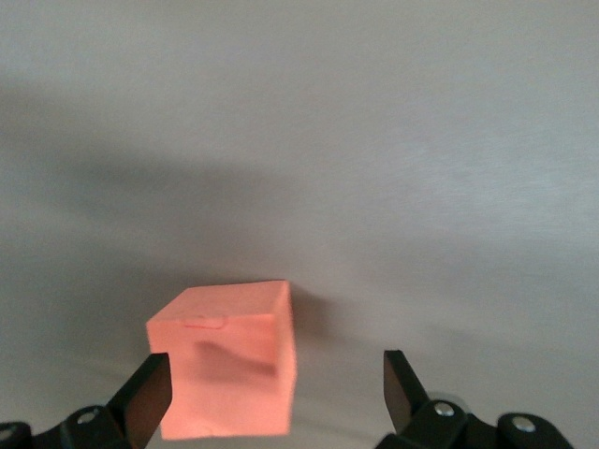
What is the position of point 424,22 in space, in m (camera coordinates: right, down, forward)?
(0.066, -0.110, 0.194)

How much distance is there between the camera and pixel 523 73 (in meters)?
0.20

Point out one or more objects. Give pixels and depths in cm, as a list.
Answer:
- orange block [225, 360]: 16.1 cm

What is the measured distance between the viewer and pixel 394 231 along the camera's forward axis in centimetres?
20.9

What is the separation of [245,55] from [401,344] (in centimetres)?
19.0

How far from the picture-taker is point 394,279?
8.37 inches

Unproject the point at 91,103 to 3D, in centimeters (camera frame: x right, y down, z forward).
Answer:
(-12.2, -7.1, 20.7)

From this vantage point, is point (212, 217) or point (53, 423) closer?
point (212, 217)

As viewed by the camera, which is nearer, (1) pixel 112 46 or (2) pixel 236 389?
(2) pixel 236 389

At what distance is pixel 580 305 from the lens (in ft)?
0.69

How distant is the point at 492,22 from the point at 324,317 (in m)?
0.19

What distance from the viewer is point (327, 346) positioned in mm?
218

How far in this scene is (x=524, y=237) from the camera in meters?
0.21

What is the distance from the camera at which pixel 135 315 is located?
22.1cm

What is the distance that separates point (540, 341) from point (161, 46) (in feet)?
0.91

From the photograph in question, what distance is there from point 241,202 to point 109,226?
0.08 m

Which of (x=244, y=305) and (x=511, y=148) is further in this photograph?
(x=511, y=148)

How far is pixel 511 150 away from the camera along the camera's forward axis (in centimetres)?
20.1
